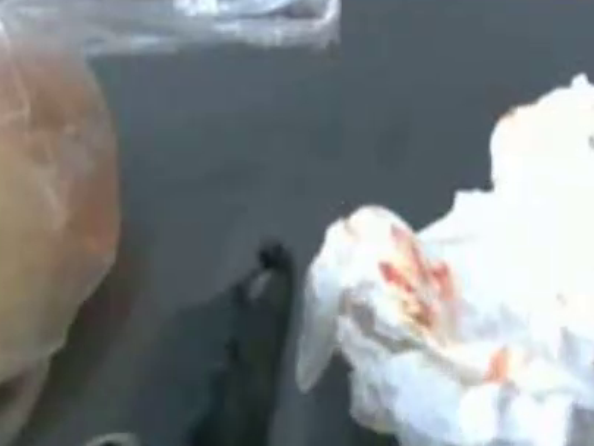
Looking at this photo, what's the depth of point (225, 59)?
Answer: Close to 210mm.
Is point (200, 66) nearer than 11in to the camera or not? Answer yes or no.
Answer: yes
